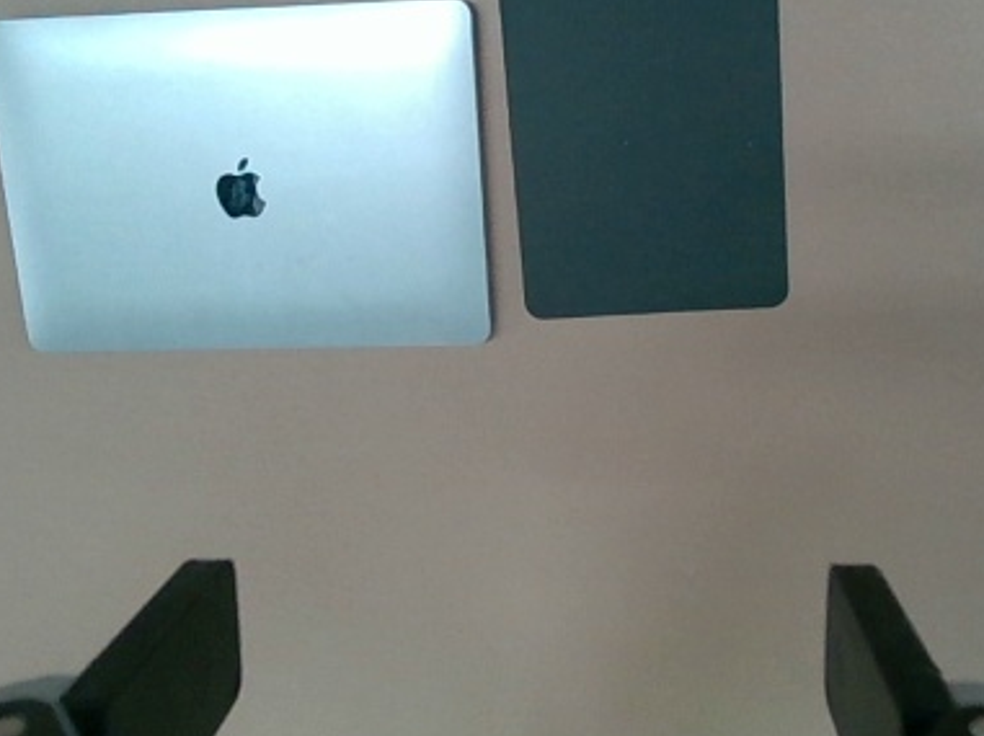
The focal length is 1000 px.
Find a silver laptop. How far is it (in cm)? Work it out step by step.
Pixel: (238, 176)
Edges: (7, 191), (479, 170)
Size in the image = sqrt((479 - 7)^2 + (191 - 170)^2) = 472 px
Actual size ≈ 30.4 cm
Distance = focal length * actual size / size in the image = 1000 * 30.4 / 472 = 64.4 cm
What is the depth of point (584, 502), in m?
0.657
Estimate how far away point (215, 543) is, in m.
0.676
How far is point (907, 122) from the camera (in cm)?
60.0
